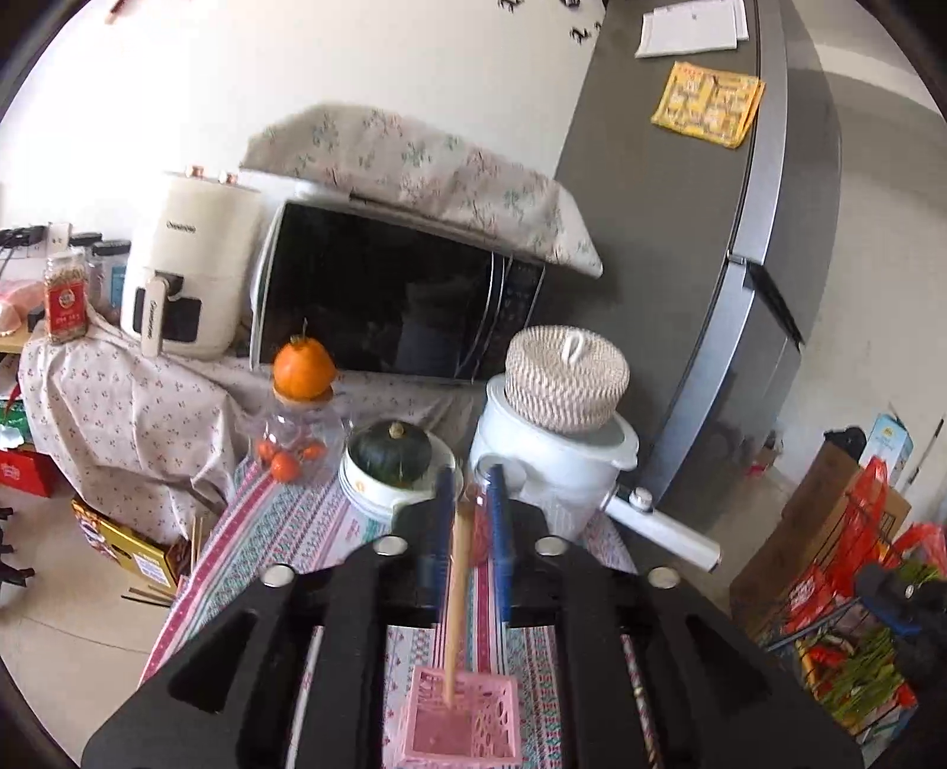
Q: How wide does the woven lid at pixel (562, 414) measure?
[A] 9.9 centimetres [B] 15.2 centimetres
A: B
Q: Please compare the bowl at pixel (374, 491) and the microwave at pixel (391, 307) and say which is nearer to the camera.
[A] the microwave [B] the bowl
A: B
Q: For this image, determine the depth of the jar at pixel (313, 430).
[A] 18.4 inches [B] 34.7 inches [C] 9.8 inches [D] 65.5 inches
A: A
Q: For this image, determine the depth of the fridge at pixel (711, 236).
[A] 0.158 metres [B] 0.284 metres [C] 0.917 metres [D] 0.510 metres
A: D
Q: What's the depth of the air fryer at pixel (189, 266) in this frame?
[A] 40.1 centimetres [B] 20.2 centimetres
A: A
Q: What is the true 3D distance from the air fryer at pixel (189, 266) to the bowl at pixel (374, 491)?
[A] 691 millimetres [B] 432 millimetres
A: B
